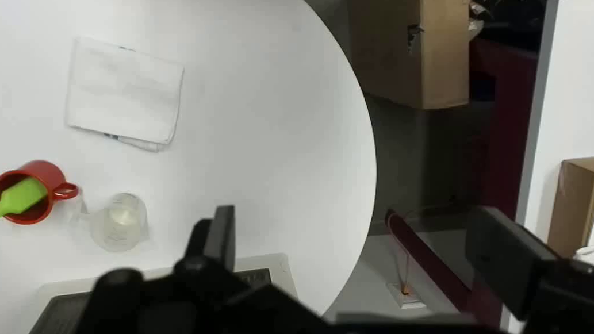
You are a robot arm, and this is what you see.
1. I need to know if pixel 237,208 is closer than 500 mm to the camera.
No.
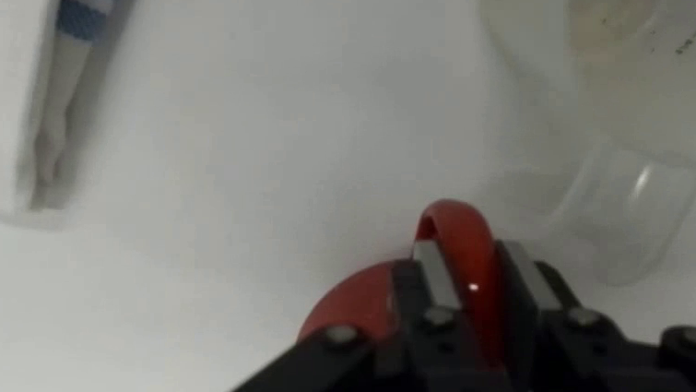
2. I need to know if pixel 64,7 is closer than 100 mm to the camera.
No.
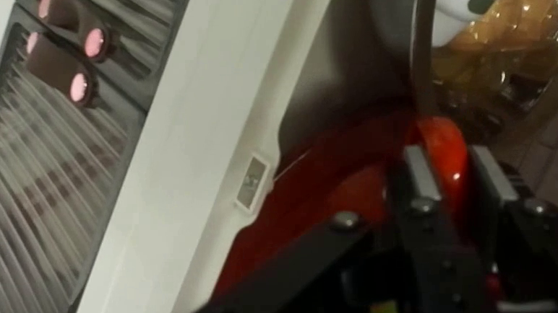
3. I need to know if pixel 6,270 is closer than 880 mm to the camera.
Yes.
